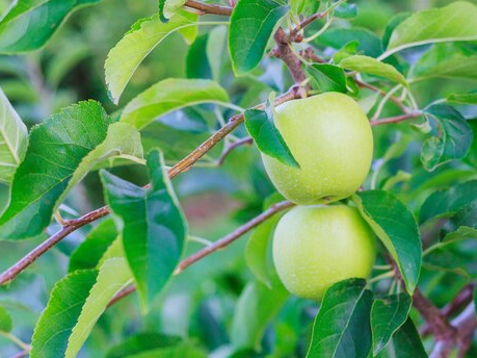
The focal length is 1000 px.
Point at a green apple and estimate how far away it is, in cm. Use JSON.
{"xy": [322, 148], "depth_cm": 60.3}
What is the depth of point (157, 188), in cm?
51.7
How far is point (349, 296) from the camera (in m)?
0.65
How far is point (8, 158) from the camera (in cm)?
58.0
